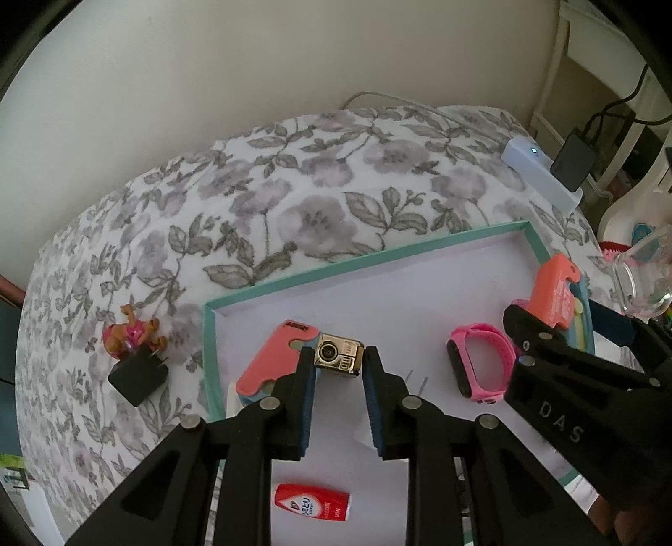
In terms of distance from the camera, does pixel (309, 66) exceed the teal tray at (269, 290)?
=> Yes
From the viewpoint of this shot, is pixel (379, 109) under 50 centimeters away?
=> Yes
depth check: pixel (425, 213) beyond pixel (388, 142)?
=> No
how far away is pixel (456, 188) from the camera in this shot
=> About 23.2 centimeters
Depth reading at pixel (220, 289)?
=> About 22.1 centimeters
